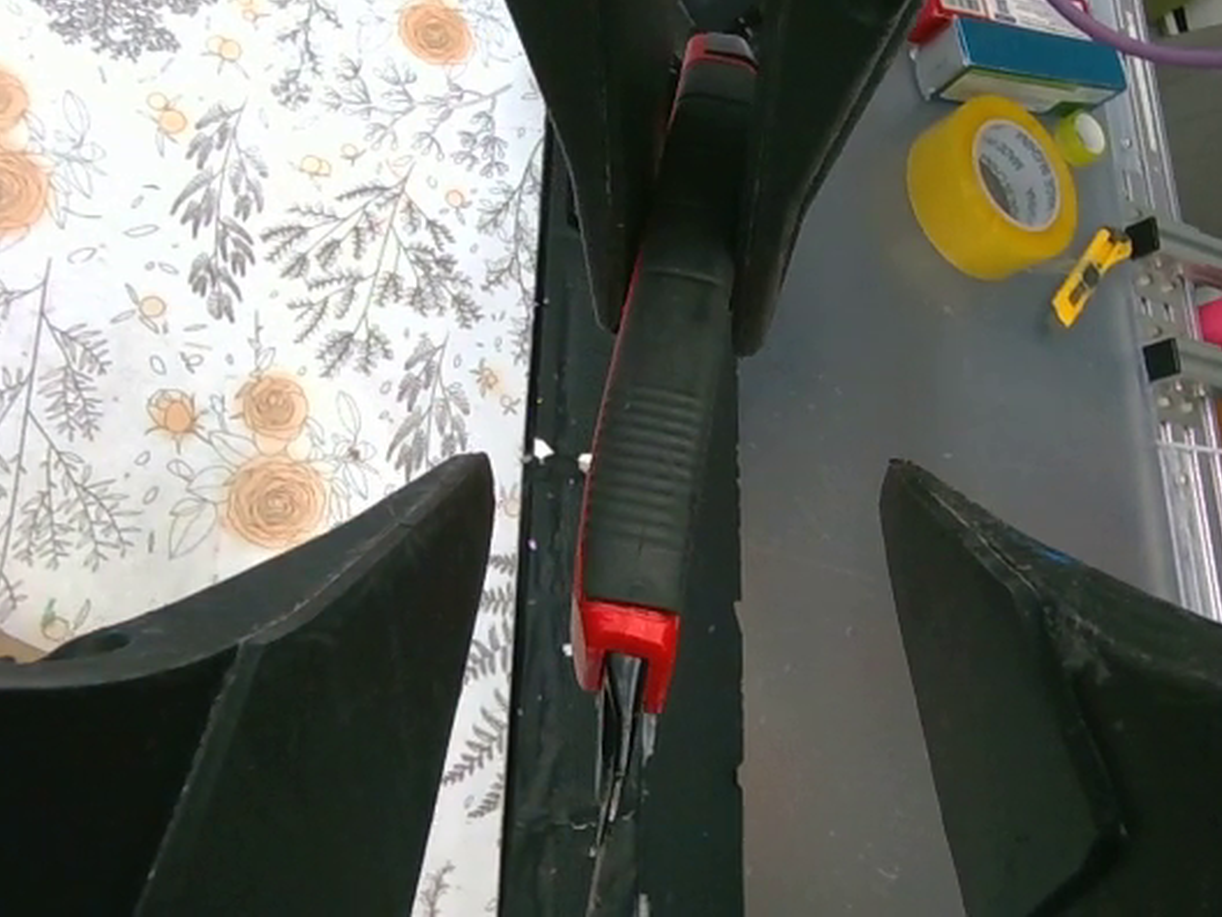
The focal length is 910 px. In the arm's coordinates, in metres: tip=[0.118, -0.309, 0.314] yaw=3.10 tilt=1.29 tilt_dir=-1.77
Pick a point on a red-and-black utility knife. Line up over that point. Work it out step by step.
Red-and-black utility knife: at (674, 343)
Spot straight below the gripper: (363, 624)
Gap right in the picture ≈ -0.009 m (measured in the arm's xy plane; from this camera angle, the point appears right of the landing spot)
Gap up in the picture ≈ 0.018 m
Picture right, in the arm's axes = (cos(yaw), sin(yaw)) = (cos(3.10), sin(3.10)) = (-0.999, 0.042)
Picture up, in the arm's axes = (-sin(yaw), cos(yaw)) = (-0.042, -0.999)
Move = gap right × picture right + gap up × picture up = -0.009 × (-0.999, 0.042) + 0.018 × (-0.042, -0.999) = (0.008, -0.018) m
Goal = tip + move = (0.118, -0.309) + (0.008, -0.018) = (0.126, -0.327) m
Length of the move = √(0.008² + (-0.018)²) = 0.01970 m
Lined up before moving (within 0.02 m)? 0.01970 < 0.02, so yes
